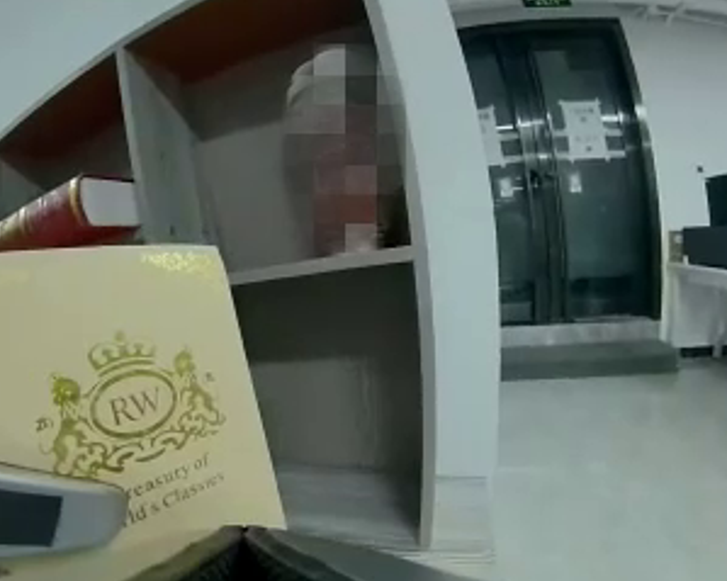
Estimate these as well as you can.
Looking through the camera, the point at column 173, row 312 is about 0.167 m away.
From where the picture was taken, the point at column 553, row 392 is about 2.569 m away.
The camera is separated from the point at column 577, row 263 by 2.990 m.
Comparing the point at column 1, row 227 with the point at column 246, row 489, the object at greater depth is the point at column 1, row 227.
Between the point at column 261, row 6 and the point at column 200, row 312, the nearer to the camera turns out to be the point at column 200, row 312.
